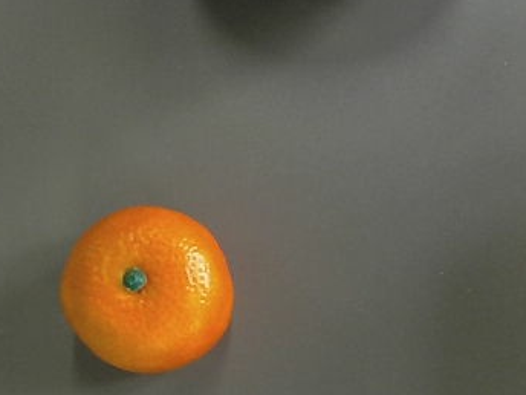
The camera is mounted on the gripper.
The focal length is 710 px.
> How wide does the orange measure (centimetres)?
about 6.8 cm
